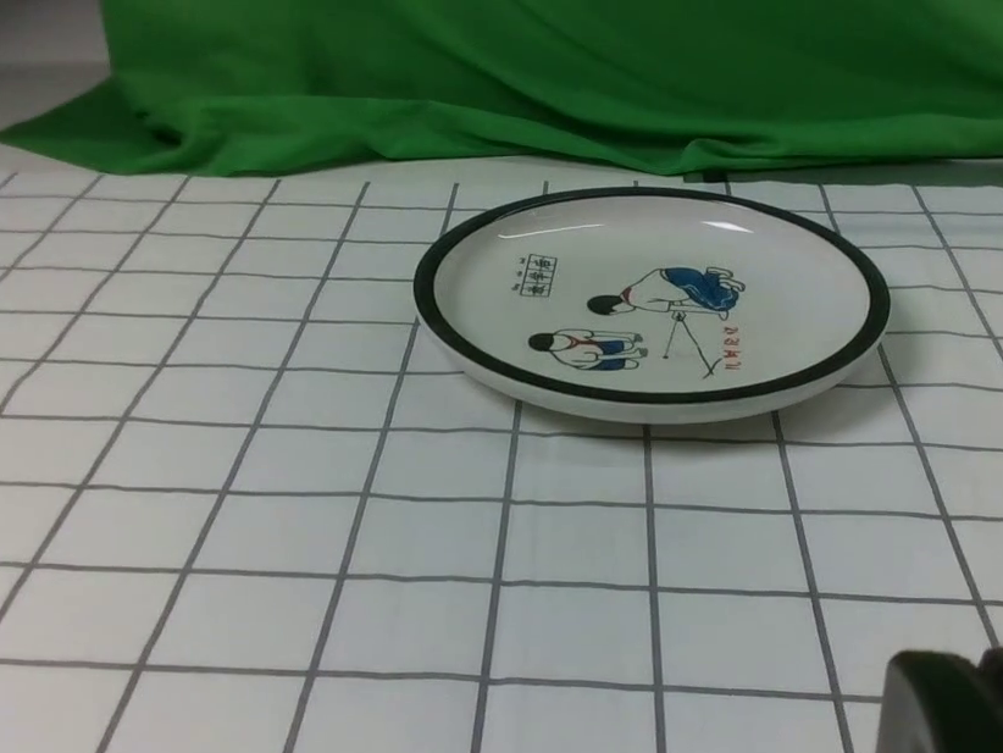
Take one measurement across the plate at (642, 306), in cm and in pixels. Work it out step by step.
Real size: about 18.3 cm
Edges: (416, 305), (888, 305)
Apparent size = 888 - 416 = 472 px
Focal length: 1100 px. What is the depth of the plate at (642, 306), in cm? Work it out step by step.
Depth = focal length * real size / apparent size = 1100 * 18.3 / 472 = 42.6 cm
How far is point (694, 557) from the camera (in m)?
0.342
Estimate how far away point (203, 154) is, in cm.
59.3
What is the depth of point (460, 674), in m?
0.303
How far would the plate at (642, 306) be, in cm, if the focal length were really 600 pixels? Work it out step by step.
Depth = focal length * real size / apparent size = 600 * 18.3 / 472 = 23.3 cm
